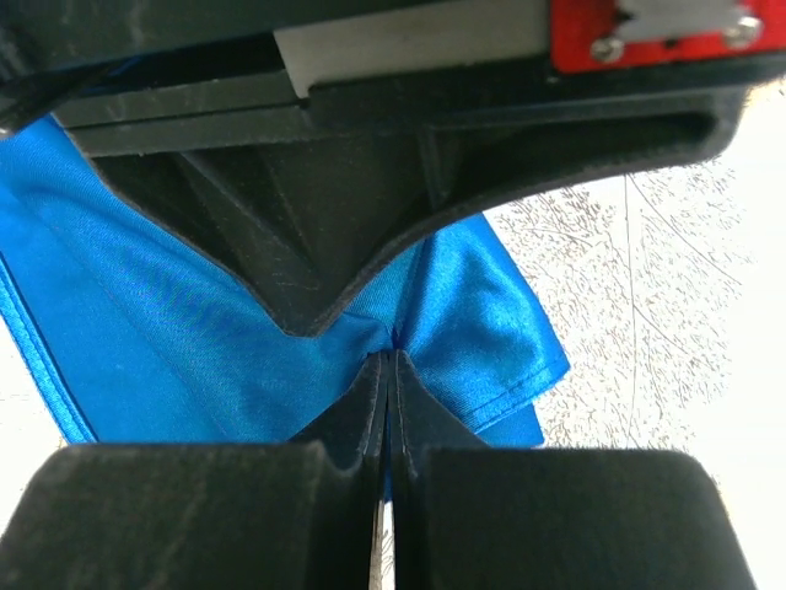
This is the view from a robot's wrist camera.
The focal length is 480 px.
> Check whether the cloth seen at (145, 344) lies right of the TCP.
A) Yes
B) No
B)
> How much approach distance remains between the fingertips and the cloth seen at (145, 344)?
8 mm.
